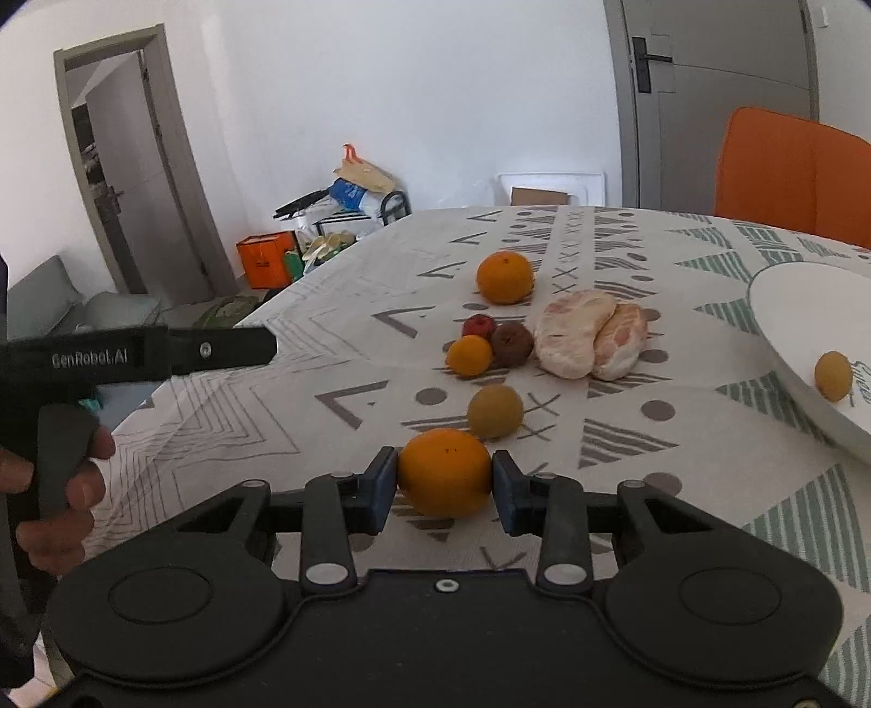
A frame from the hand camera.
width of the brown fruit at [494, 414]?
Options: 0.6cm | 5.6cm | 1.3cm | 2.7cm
2.7cm
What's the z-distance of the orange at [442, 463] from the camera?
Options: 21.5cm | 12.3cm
12.3cm
